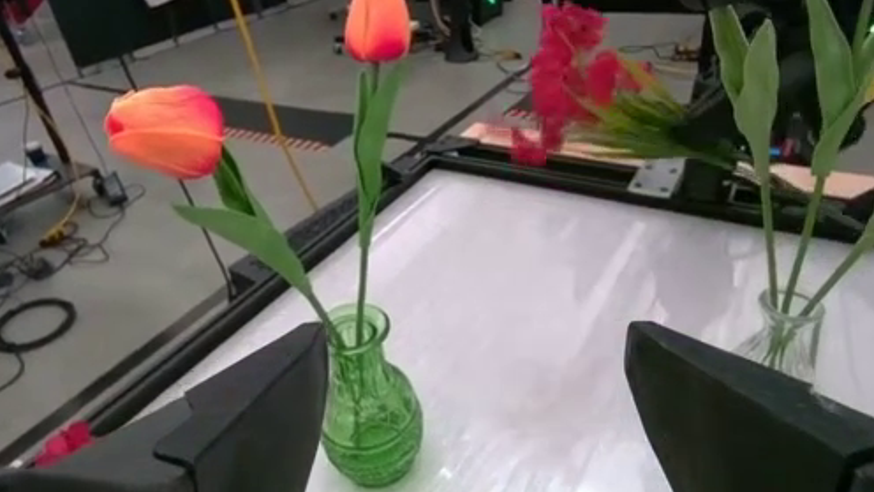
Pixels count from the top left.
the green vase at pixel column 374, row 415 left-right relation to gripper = left
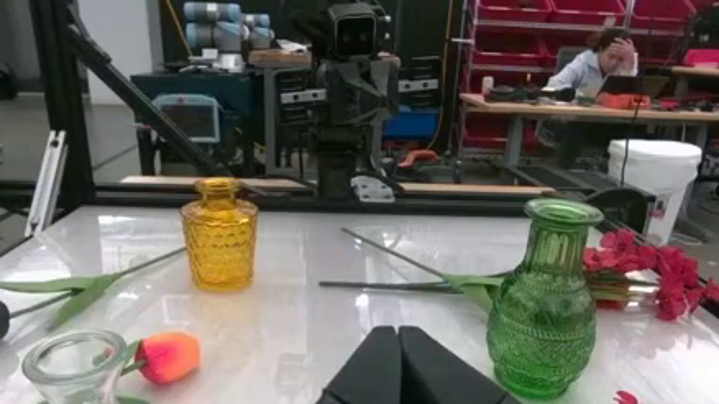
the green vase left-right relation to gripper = right
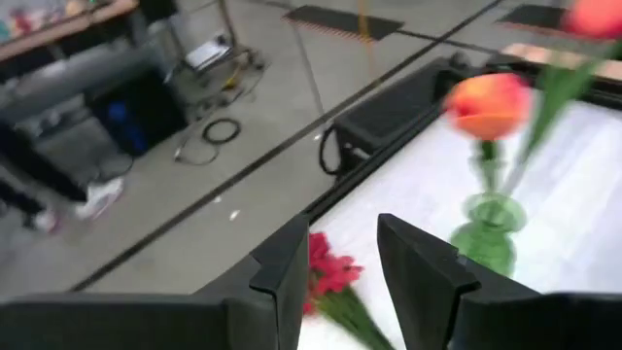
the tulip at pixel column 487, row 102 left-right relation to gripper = right
